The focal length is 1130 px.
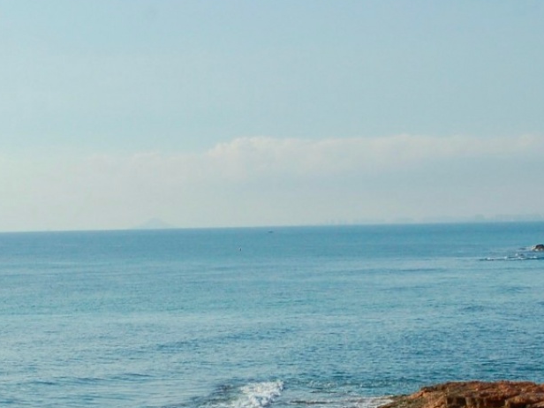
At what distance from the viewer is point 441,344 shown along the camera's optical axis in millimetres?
53799

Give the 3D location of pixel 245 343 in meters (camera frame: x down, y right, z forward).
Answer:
(7.11, -1.32, 56.96)

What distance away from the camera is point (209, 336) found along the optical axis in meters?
60.9

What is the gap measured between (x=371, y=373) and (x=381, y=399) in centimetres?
689

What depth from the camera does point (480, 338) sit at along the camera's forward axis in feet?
183

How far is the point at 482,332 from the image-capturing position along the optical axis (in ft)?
192

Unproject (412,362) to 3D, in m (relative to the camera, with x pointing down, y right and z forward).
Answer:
(6.75, 5.97, 47.84)

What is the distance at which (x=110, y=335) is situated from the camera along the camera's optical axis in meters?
62.6

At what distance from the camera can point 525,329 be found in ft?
193

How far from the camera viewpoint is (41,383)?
43.7m

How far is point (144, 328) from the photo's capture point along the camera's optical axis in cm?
6641

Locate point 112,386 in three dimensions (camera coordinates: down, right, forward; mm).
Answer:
(7029, -6126, 43192)

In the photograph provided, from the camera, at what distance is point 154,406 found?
126 ft
